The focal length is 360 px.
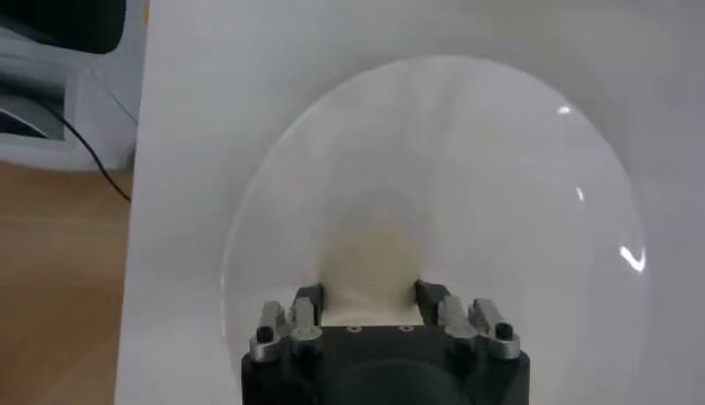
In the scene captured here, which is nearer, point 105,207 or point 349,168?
point 349,168

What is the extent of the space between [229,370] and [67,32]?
0.74m

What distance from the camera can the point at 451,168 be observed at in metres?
0.26

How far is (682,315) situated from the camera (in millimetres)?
311

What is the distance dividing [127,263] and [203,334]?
2.55 inches

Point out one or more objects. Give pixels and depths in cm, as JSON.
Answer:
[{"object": "baozi", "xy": [372, 273], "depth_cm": 26.0}, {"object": "plate", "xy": [496, 165], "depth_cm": 26.4}]

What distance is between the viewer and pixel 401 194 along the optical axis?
25.2 centimetres

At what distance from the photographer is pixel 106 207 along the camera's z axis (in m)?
0.94

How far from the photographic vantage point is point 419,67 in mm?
235

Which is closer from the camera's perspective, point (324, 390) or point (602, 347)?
point (324, 390)

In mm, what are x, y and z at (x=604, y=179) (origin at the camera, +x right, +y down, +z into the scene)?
(187, -22, 270)

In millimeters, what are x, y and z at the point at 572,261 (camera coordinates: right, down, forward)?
(168, 40, 279)

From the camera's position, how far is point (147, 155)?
8.88 inches

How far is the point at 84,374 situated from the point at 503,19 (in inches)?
47.22

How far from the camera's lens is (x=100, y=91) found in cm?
69.1

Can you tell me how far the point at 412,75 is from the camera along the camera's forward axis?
236 mm

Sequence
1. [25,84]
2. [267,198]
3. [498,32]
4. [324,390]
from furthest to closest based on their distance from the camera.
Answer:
[25,84]
[498,32]
[267,198]
[324,390]

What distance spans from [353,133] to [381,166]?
0.03m
